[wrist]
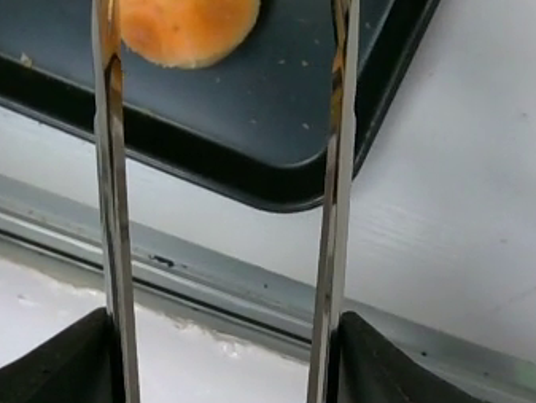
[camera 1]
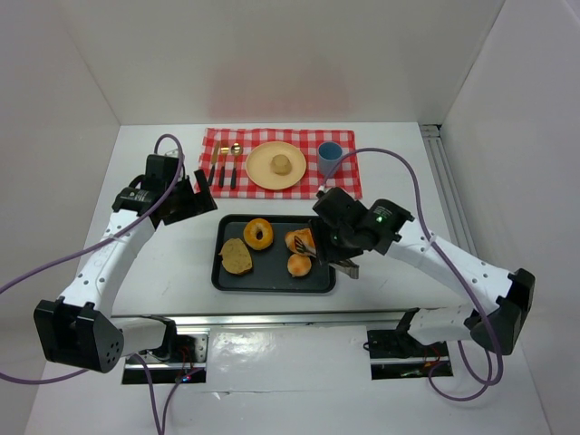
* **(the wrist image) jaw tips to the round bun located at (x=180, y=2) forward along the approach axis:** 15 cm
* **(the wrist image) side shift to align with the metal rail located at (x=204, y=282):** 2 cm to the left
